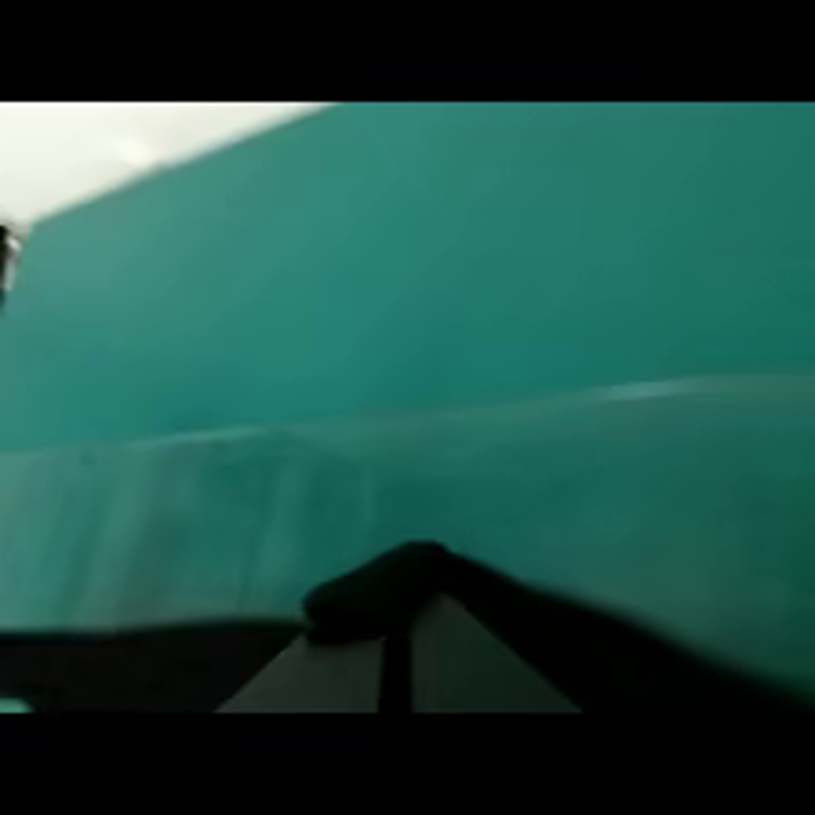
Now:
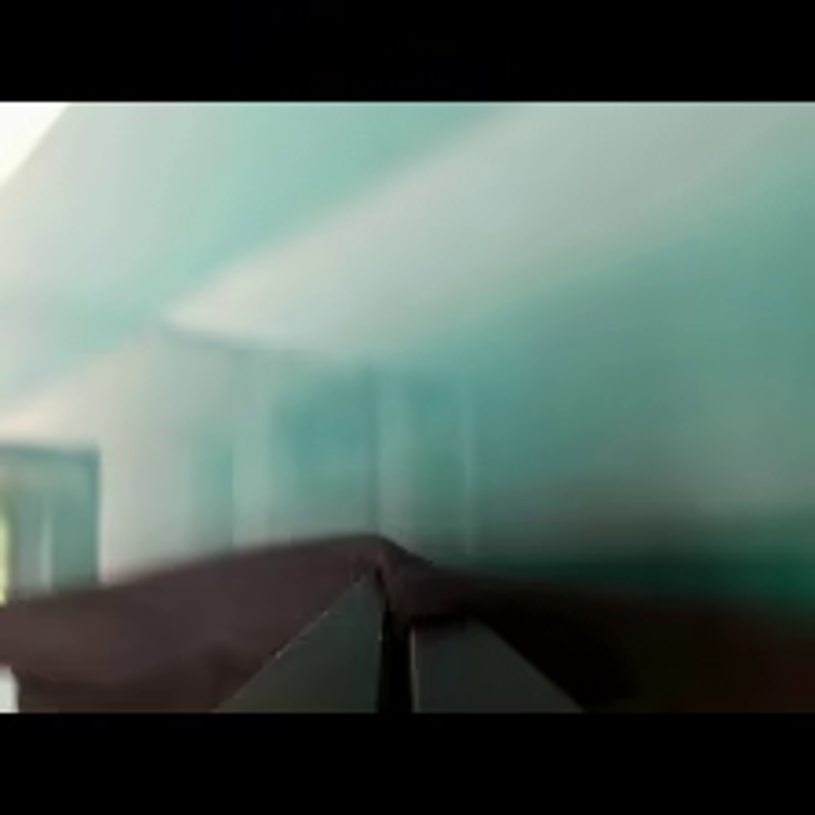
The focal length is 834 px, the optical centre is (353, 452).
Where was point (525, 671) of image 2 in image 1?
on the gripper
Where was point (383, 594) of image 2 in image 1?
on the gripper
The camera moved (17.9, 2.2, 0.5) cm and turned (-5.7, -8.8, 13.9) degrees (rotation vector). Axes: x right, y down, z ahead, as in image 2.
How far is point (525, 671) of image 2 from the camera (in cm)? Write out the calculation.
In image 1: it moves with the camera, so can't triangulate
Depth ~ 11.7 cm
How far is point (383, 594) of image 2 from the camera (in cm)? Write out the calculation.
In image 1: it moves with the camera, so can't triangulate
Depth ~ 15.1 cm
